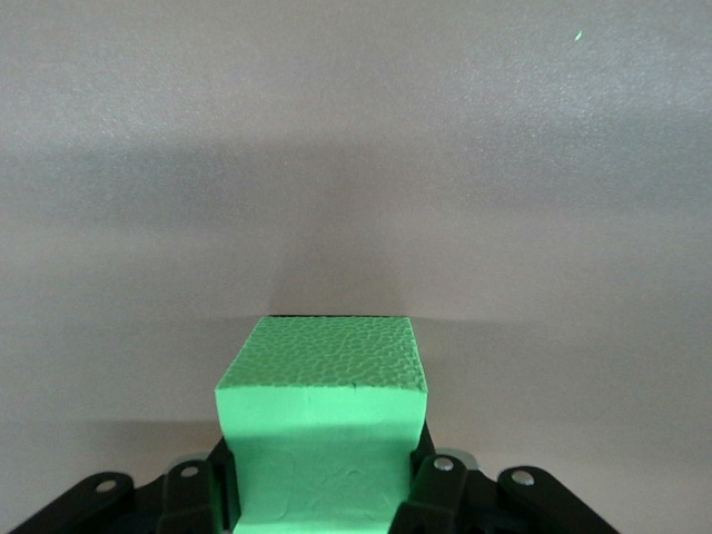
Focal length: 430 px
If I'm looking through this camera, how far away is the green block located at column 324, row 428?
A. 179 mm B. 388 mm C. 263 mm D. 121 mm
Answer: D
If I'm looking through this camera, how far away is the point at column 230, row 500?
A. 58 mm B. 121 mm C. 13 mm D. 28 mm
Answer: B
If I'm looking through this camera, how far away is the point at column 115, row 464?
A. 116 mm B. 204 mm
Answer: B
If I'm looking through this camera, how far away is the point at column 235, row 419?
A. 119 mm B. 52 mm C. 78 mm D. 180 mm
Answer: A
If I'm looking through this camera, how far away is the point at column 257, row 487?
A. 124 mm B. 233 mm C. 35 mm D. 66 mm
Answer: A
